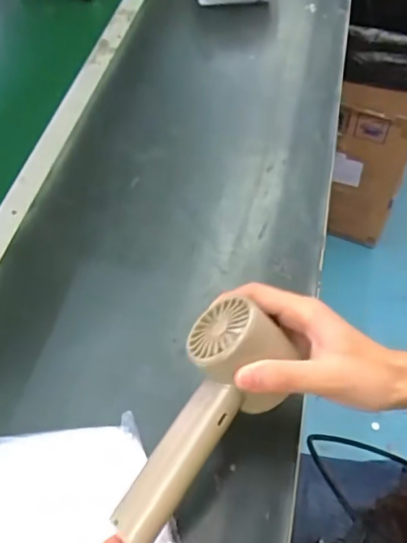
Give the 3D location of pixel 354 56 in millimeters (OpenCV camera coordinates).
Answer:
(288, -409, 980)

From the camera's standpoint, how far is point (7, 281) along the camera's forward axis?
1.530ft

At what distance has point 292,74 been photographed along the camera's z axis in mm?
665

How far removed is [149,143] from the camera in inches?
23.09

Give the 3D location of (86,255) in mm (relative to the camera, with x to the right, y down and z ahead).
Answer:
(-115, -16, 499)

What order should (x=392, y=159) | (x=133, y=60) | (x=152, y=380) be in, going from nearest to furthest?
(x=152, y=380) → (x=133, y=60) → (x=392, y=159)

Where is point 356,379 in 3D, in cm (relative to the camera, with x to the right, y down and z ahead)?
(9.3, 6.6, 31.8)

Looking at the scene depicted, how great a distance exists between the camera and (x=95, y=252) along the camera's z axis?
501mm

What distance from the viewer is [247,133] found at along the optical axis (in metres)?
0.611

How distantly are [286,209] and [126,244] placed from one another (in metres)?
0.172

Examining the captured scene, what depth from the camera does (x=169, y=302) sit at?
47.4 cm

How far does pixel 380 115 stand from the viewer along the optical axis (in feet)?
3.581

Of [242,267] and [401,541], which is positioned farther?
[242,267]

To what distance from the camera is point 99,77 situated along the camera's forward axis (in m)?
0.657

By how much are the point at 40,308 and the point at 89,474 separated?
0.157m

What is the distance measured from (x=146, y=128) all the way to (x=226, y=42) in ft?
0.716

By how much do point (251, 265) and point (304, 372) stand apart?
19.6cm

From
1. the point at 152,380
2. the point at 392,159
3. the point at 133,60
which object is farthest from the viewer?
the point at 392,159

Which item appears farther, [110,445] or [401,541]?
[110,445]

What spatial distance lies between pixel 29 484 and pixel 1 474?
2.2 cm

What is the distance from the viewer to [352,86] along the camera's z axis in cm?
104.3

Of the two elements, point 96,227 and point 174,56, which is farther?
point 174,56

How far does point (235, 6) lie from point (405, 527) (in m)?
0.699
